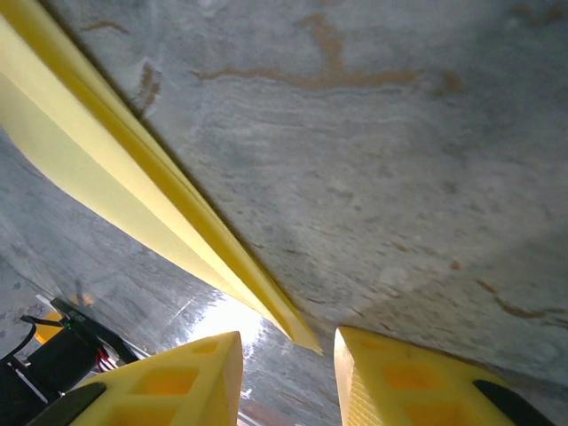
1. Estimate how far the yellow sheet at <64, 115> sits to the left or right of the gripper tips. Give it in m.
left: 0.067 m
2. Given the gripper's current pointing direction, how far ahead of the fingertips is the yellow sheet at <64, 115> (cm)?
roughly 3.7 cm
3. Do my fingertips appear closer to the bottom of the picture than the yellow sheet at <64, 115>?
yes
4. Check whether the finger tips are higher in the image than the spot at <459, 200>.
no
